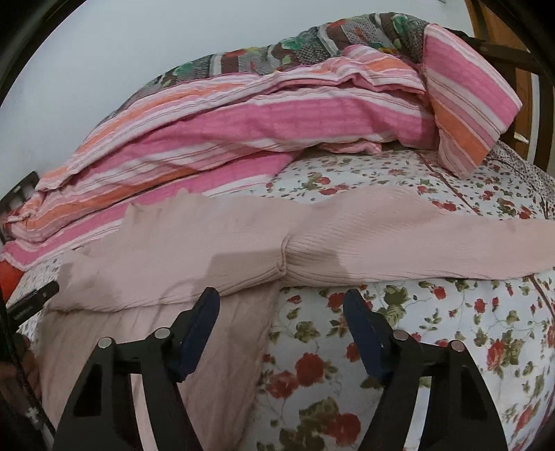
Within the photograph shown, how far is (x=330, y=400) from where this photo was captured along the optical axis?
85 millimetres

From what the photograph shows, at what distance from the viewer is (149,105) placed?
308 millimetres

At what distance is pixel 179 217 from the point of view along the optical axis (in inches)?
10.65

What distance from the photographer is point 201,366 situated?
10.9 centimetres

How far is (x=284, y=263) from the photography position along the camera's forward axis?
0.156 meters

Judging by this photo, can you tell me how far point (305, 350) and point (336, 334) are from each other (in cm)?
2.1

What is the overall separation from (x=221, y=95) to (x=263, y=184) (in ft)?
0.589

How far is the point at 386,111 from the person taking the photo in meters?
0.294

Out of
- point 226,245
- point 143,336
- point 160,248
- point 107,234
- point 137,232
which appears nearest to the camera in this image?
point 143,336

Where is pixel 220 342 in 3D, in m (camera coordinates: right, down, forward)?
(-0.039, 0.067, 0.120)

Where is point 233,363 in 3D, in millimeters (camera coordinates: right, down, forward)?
(-28, 74, 107)

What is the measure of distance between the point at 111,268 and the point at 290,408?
0.273 meters

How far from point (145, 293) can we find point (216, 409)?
13.0 cm

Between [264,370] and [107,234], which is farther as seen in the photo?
[107,234]

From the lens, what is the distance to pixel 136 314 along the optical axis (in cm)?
14.9

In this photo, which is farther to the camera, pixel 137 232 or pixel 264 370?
pixel 137 232

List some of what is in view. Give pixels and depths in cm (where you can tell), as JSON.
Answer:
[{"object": "pale pink ribbed knit garment", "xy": [242, 243], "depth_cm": 20.1}, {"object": "floral bedsheet", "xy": [450, 330], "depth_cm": 9.3}, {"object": "brown-green patterned quilt", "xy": [312, 41]}]

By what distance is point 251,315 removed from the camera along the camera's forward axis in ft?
0.437
